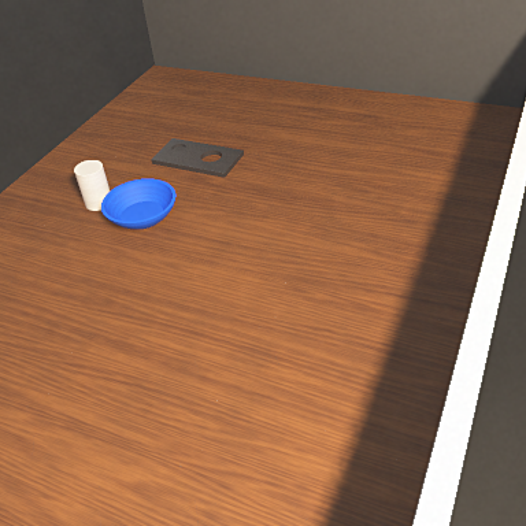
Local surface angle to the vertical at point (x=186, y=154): 86°
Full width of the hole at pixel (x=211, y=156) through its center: 37 millimetres
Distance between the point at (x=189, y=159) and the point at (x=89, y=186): 188 millimetres
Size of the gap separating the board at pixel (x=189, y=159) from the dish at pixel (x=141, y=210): 78 millimetres
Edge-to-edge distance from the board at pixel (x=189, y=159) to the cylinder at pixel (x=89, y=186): 107 millimetres
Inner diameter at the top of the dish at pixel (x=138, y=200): 105 millimetres
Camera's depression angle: 41°
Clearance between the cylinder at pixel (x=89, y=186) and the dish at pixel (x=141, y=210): 8 millimetres
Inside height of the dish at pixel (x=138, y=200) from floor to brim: 27 millimetres
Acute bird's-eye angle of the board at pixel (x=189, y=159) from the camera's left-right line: 24°
